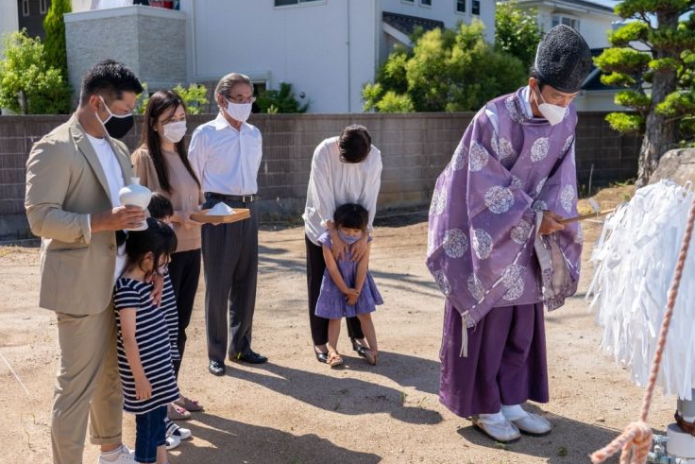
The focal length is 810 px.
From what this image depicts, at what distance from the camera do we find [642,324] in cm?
286

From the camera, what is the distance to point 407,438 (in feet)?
14.0

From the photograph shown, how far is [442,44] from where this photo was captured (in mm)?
17003

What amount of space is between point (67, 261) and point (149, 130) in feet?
4.81

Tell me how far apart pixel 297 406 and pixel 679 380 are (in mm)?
2435

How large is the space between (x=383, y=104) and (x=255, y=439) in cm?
1305

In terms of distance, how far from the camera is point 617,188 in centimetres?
1442

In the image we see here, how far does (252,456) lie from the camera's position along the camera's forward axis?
4.03 meters

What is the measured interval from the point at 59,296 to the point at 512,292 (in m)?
2.20

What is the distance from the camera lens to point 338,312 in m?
5.35

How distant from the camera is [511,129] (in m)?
4.15

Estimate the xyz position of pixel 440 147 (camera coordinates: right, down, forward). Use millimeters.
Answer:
(1595, -1446, 13960)

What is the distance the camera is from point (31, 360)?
5.39 m

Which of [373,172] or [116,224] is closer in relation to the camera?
[116,224]

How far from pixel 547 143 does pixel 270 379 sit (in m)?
2.29

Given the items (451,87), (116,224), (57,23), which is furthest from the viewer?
(57,23)

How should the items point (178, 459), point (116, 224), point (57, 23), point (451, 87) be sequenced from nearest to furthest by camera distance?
point (116, 224)
point (178, 459)
point (451, 87)
point (57, 23)

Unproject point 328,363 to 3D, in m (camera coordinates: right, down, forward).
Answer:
(-0.13, 0.89, 5.46)

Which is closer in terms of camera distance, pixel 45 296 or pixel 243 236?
pixel 45 296

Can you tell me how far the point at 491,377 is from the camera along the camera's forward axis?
4.24 meters

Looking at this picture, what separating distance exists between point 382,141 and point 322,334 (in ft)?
26.1

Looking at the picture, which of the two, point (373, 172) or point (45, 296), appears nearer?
point (45, 296)

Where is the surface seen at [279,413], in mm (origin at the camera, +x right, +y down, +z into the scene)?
(-385, 1033, 4586)
